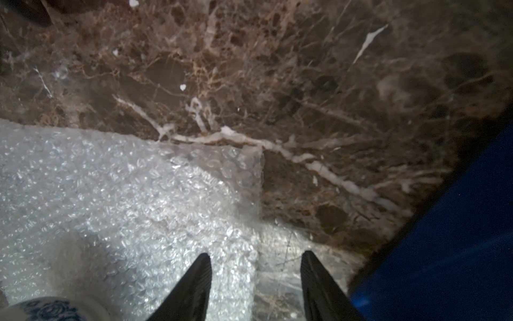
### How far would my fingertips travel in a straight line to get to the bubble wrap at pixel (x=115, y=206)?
4.9 inches

